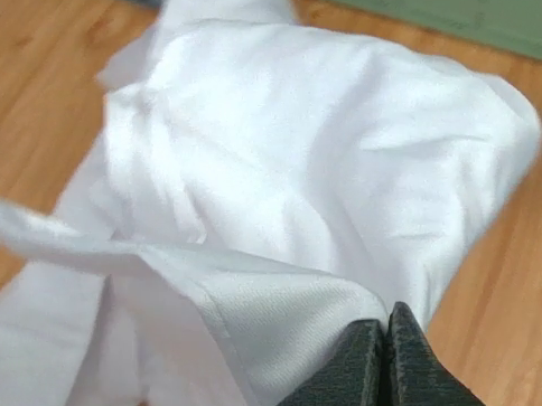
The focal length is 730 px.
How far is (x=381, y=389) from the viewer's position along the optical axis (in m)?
0.10

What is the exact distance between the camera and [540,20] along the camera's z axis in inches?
24.99

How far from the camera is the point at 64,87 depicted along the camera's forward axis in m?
0.71

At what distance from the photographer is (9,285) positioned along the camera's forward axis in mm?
569

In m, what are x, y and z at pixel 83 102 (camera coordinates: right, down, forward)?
(-0.166, -0.091, 0.701)

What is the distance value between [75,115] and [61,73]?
5.2 centimetres

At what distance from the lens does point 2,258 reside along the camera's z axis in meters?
0.63

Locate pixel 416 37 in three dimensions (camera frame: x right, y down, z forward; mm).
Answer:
(143, -162, 703)

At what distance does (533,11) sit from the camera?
0.63m

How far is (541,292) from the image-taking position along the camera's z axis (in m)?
0.57

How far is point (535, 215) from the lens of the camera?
23.64 inches

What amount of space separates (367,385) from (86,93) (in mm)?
645

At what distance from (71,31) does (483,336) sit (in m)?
0.48

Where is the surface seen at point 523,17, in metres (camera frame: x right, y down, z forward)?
(0.229, -0.169, 0.639)

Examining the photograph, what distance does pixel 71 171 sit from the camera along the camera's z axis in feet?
2.19

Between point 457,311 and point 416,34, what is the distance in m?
0.29
